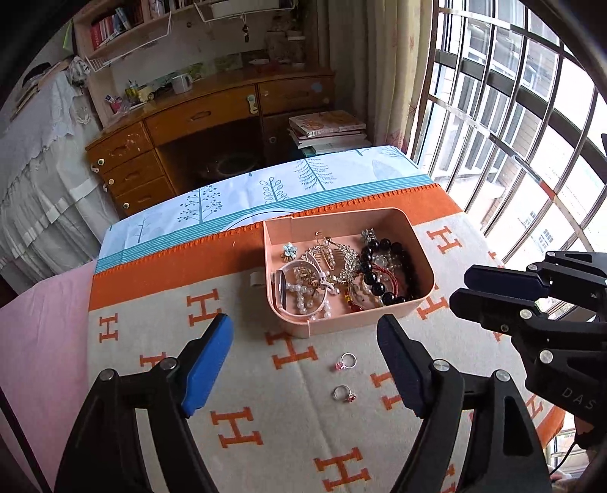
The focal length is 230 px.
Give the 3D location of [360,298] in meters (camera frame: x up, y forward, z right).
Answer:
(-0.045, 0.251, 0.064)

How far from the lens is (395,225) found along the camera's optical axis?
28.5cm

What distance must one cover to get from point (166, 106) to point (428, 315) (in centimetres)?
106.0

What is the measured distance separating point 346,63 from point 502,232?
44.83 inches

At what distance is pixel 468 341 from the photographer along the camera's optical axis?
21.5 centimetres

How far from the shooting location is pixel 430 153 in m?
0.79

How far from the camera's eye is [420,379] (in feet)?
0.21

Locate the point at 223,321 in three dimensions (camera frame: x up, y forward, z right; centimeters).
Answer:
(-3.0, 10.4, -3.7)

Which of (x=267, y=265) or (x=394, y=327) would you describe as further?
(x=267, y=265)

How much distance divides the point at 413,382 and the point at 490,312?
0.201ft

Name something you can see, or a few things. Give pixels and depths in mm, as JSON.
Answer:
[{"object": "orange-and-cream H-pattern blanket", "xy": [242, 424], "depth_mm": 186}]

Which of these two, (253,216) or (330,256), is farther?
(253,216)

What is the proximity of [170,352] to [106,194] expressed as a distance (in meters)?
1.19

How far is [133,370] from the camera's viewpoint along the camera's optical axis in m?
0.21

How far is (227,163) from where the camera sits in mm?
1199

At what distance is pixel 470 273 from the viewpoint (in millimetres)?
120

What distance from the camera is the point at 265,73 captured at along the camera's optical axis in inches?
30.72

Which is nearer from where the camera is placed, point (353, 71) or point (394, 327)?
point (394, 327)
